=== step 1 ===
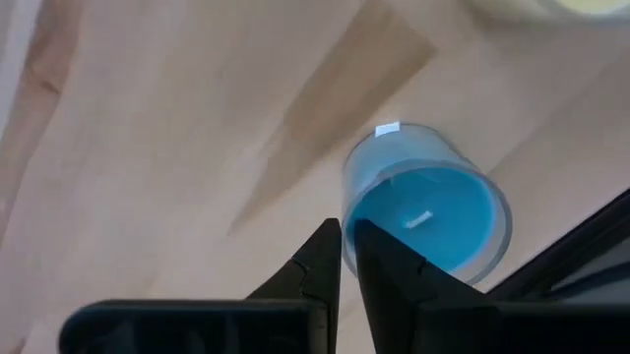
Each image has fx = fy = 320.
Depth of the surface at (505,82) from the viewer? around 114 millimetres
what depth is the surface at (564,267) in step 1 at around 148 millimetres
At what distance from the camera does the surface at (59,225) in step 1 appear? around 156 millimetres
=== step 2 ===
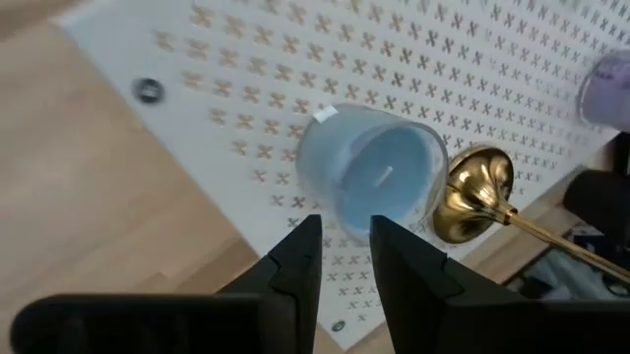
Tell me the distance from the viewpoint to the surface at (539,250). around 600 millimetres
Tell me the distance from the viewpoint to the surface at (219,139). around 130 millimetres
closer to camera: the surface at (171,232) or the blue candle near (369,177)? the blue candle near (369,177)
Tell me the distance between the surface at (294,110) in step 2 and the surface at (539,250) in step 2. around 654 millimetres
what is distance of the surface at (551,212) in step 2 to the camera around 564 millimetres
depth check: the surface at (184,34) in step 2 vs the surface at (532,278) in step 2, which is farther the surface at (532,278) in step 2
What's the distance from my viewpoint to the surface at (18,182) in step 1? around 147 millimetres
